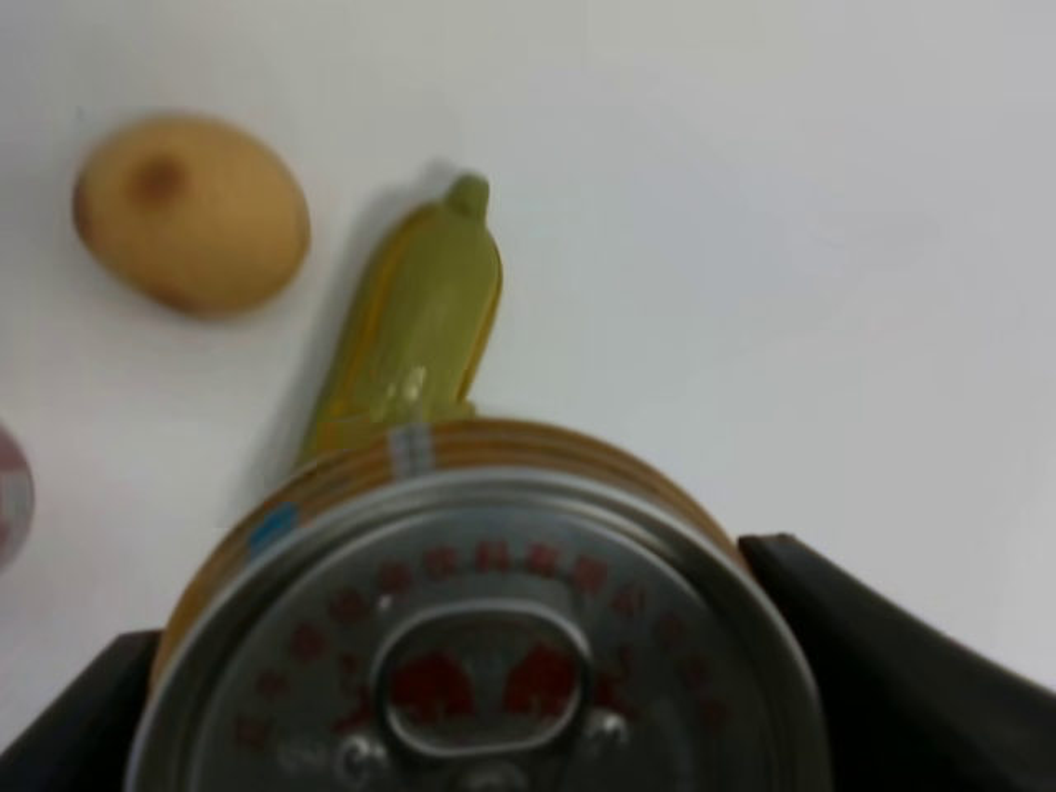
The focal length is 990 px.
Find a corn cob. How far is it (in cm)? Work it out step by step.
Position in the image: (414, 339)
Edges: (351, 308), (481, 354)
Apparent size = √((481 - 351)² + (354 - 308)²) = 138 px
Actual size ≈ 4.6 cm
Depth = focal length × actual size / apparent size = 990 × 4.6 / 138 = 33.0 cm
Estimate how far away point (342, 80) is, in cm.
35.6
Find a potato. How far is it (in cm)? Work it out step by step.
Position in the image: (190, 213)
Edges: (140, 291), (246, 133)
Apparent size = √((246 - 140)² + (291 - 133)²) = 190 px
Actual size ≈ 6.1 cm
Depth = focal length × actual size / apparent size = 990 × 6.1 / 190 = 31.8 cm
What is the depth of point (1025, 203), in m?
0.377
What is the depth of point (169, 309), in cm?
34.0
